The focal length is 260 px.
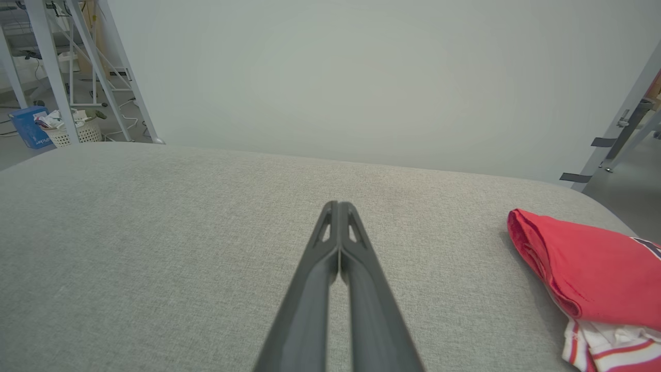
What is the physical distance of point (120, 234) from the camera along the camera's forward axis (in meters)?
0.290

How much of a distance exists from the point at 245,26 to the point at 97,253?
1.722 feet

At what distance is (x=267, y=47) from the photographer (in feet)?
1.887

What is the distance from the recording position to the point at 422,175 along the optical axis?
426 millimetres

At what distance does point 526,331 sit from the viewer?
0.675ft

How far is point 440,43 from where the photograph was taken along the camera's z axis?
49.0 centimetres

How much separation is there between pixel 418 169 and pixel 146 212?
1.368ft

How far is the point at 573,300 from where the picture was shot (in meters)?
0.189

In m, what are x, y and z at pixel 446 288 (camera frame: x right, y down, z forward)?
(0.112, 0.099, 0.238)

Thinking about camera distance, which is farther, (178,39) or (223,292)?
(178,39)

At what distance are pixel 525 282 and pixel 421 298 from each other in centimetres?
11.2

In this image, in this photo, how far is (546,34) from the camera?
441 mm

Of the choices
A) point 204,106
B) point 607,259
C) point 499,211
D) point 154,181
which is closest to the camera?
point 607,259

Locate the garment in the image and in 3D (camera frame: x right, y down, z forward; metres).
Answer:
(594, 268), at (0.246, 0.078, 0.222)

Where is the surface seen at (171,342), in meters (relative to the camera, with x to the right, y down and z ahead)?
(-0.125, 0.127, 0.199)

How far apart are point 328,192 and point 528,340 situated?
0.260 metres

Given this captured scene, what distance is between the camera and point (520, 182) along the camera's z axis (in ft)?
1.395

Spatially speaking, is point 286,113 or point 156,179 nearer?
point 156,179
